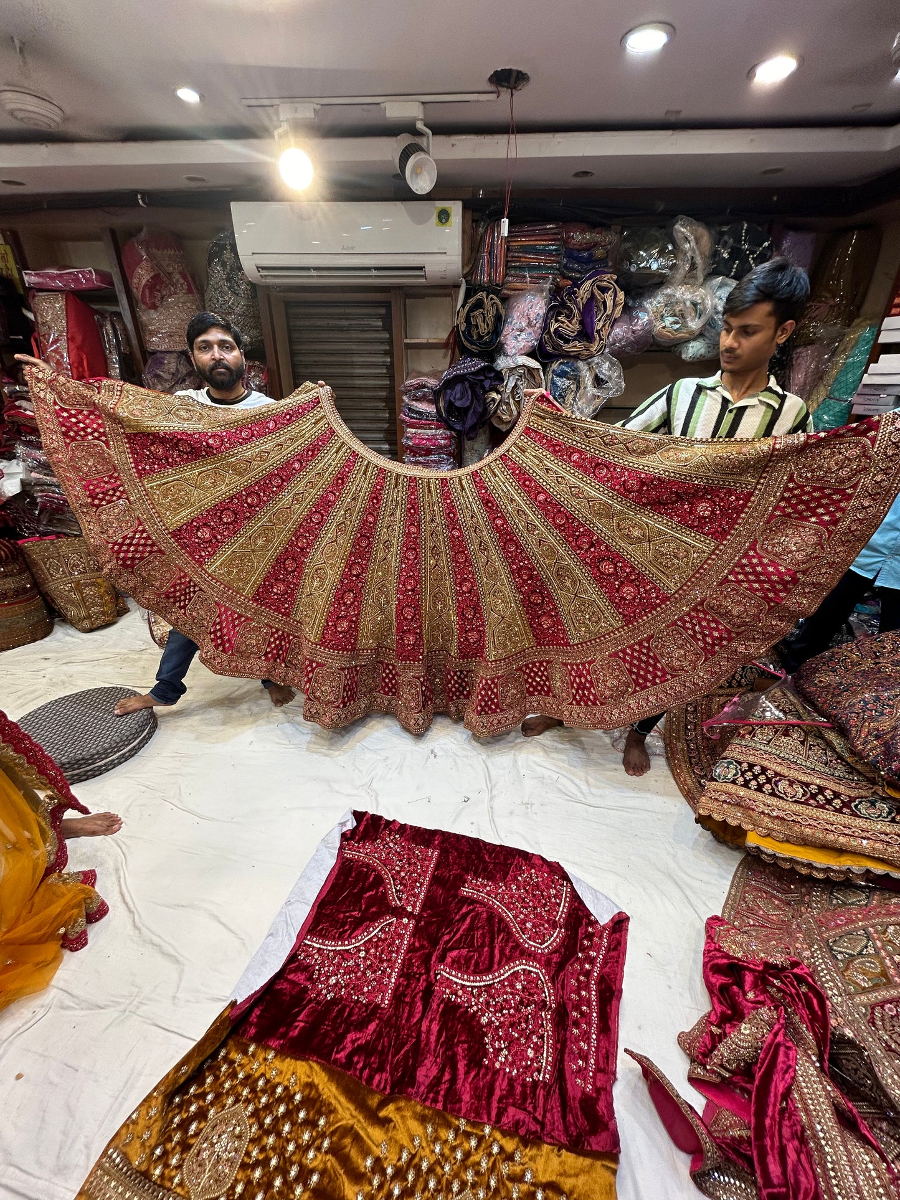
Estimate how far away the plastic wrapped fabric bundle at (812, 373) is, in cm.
267.2
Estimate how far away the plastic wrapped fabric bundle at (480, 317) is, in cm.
270.1
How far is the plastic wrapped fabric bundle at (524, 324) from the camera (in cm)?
267.0
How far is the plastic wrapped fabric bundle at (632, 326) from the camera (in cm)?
266.2
